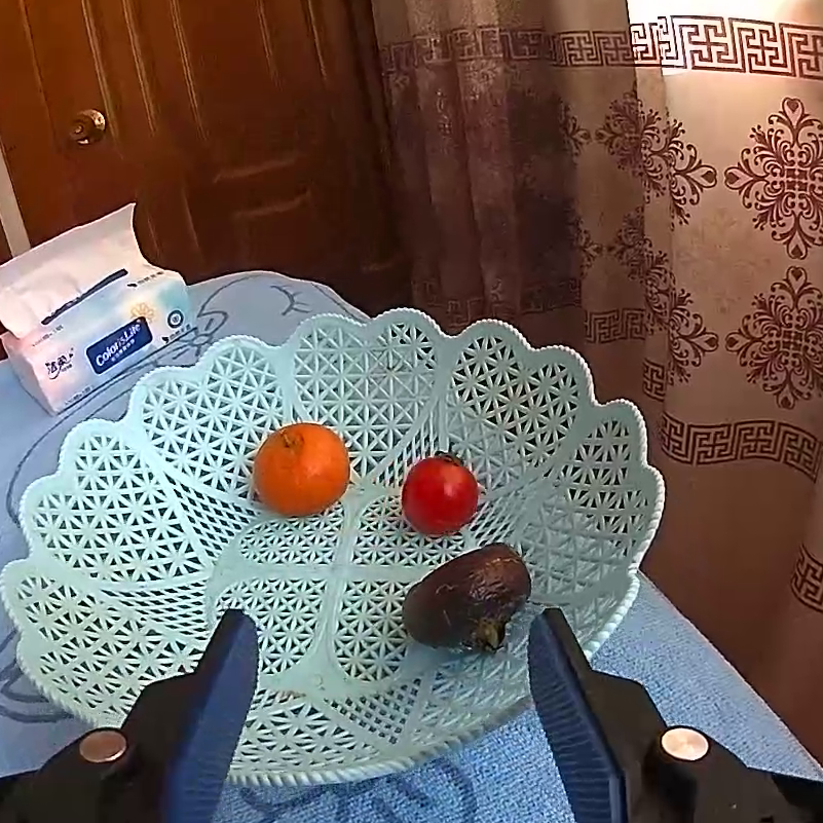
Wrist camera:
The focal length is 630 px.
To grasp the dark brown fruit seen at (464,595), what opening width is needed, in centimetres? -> 4.1cm.
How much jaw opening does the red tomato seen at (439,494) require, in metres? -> 0.029m.
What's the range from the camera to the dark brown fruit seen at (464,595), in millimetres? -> 176mm.
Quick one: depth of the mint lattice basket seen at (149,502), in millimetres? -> 248mm.
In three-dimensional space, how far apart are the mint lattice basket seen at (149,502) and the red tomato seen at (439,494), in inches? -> 4.7in.
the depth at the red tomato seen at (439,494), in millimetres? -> 225mm.
